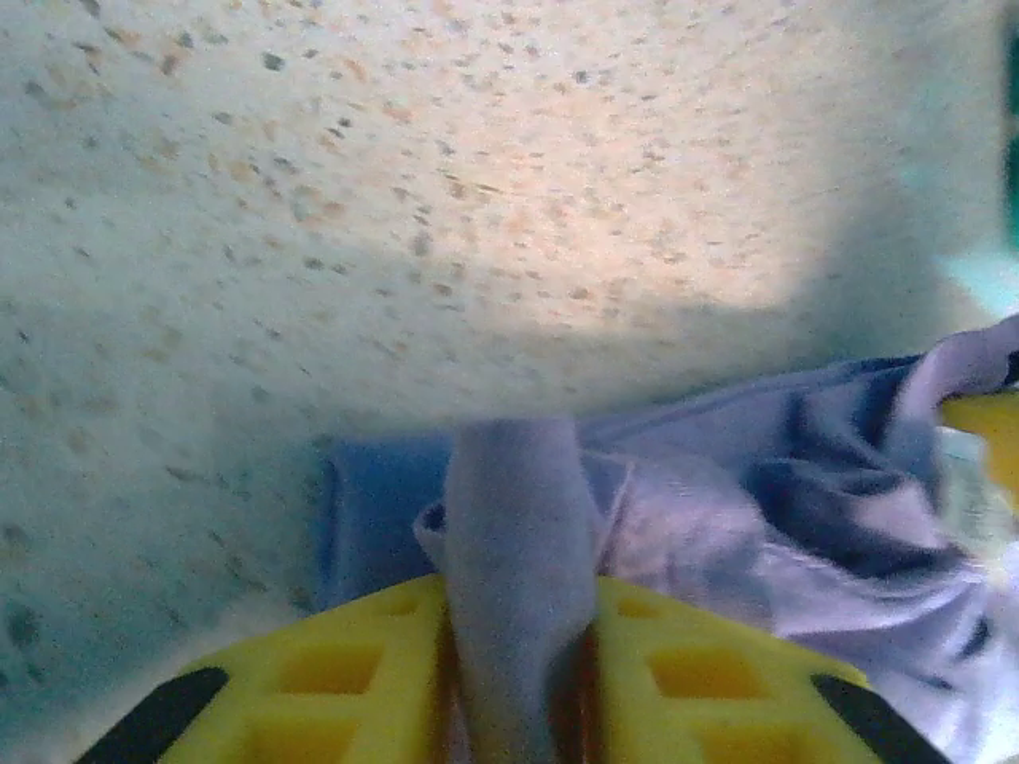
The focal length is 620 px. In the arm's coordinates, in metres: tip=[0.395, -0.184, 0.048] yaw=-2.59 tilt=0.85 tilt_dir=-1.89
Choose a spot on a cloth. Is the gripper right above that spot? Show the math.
Cloth: at (769, 502)
Going straight down, the gripper lands at: (430, 573)
Error right in the image ~ 0.102 m
Error up in the image ~ 0.004 m
Image right, in the arm's axes = (cos(yaw), sin(yaw)) = (cos(-2.59), sin(-2.59)) = (-0.852, -0.524)
Image up, in the arm's axes = (-sin(yaw), cos(yaw)) = (0.524, -0.852)
Move = error right * image right + error up * image up = 0.102 * (-0.852, -0.524) + 0.004 * (0.524, -0.852) = (-0.085, -0.057) m
Target = tip + move = (0.395, -0.184) + (-0.085, -0.057) = (0.310, -0.241) m
Distance to move = sqrt((-0.085)**2 + (-0.057)**2) = 0.102 m
Lined up (within 0.02 m)? 0.102 >= 0.02, so no
